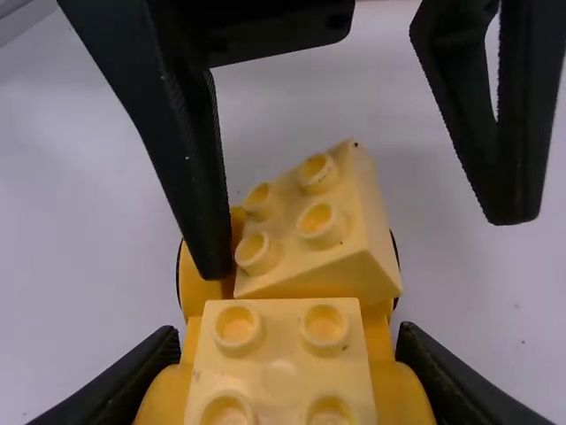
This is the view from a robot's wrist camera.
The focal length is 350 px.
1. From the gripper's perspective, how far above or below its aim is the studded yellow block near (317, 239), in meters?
Up: 0.038 m.
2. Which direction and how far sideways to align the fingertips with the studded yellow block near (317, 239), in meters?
Right: 0.006 m.
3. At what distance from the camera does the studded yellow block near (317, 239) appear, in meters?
0.069 m.
